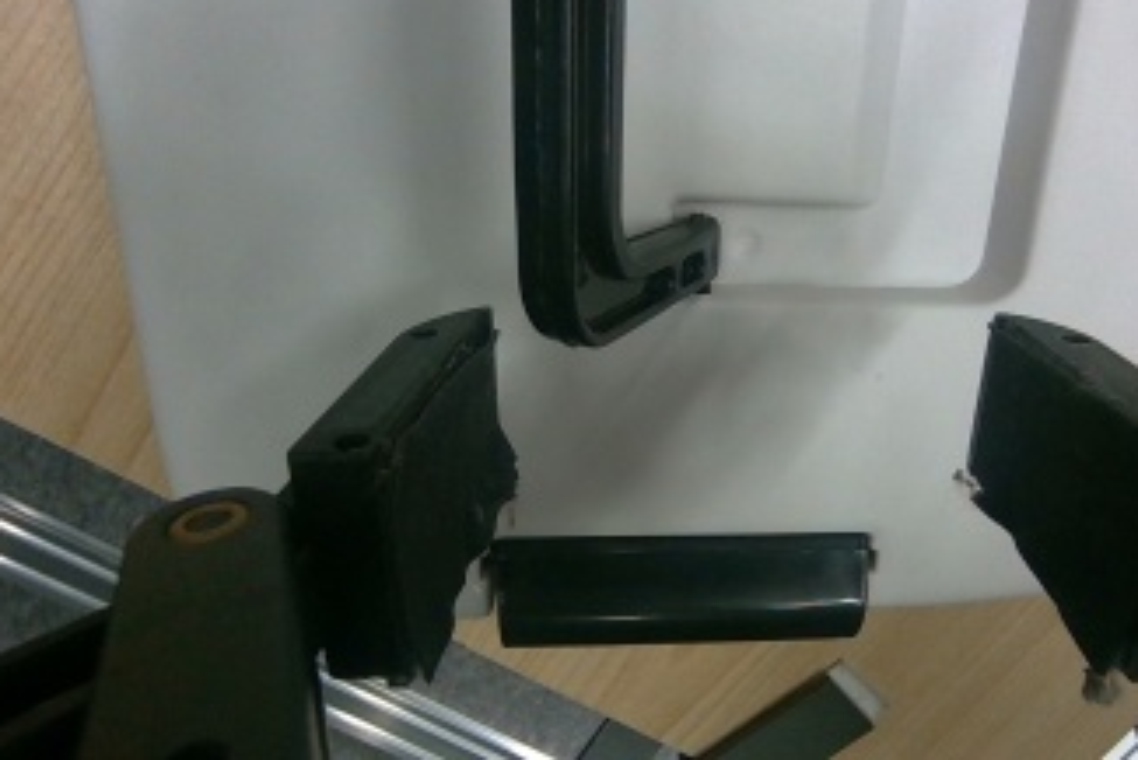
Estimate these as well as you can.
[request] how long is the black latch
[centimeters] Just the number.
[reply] 7.0
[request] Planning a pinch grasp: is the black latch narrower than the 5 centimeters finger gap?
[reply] Yes
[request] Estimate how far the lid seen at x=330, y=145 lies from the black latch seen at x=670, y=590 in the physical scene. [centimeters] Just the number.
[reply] 9.7
